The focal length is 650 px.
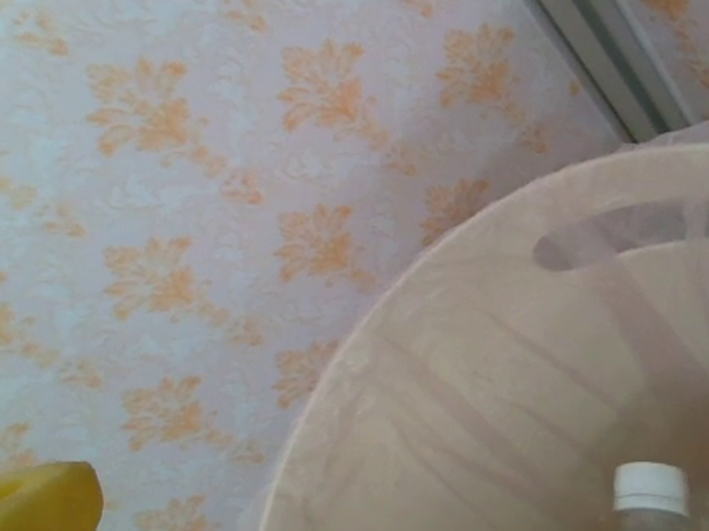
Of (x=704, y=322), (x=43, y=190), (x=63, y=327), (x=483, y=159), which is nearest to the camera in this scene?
(x=704, y=322)

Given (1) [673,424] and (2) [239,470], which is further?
(2) [239,470]

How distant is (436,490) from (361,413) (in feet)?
0.20

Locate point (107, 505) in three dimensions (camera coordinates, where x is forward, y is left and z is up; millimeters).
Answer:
(428, 155, -152)

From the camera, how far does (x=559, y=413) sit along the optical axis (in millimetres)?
342

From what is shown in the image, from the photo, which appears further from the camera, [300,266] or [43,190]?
[300,266]

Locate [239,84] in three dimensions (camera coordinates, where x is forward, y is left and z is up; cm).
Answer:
(34.5, 5.9, 9.5)

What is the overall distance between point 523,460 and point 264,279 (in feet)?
0.60

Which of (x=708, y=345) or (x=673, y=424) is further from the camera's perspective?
(x=673, y=424)

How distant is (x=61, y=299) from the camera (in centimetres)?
36.5

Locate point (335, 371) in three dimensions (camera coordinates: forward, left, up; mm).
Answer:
(287, 8, -47)

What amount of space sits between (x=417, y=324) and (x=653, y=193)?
0.387 feet

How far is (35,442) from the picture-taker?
39.5 centimetres

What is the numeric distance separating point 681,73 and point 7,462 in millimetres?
456

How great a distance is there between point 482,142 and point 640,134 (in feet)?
0.35

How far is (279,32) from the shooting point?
0.34 meters

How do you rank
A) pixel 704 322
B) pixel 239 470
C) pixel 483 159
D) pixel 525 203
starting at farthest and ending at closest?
pixel 239 470
pixel 483 159
pixel 704 322
pixel 525 203

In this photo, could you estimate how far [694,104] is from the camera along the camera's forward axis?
380 millimetres

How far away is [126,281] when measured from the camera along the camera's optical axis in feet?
1.22

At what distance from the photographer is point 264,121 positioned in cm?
35.8

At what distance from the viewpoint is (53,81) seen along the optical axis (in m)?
0.32

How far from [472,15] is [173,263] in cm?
22.2

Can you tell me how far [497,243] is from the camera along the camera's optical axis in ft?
0.92
